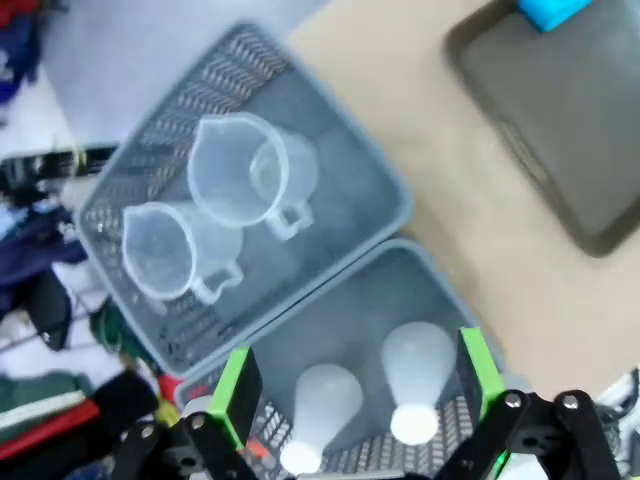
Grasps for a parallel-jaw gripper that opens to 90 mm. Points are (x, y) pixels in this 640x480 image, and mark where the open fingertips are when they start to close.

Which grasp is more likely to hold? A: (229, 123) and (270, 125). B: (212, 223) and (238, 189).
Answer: B

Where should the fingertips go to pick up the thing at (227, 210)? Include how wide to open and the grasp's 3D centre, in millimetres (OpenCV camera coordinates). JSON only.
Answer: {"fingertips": [[268, 193], [311, 200]], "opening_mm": 40, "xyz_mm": [-29, -43, 318]}

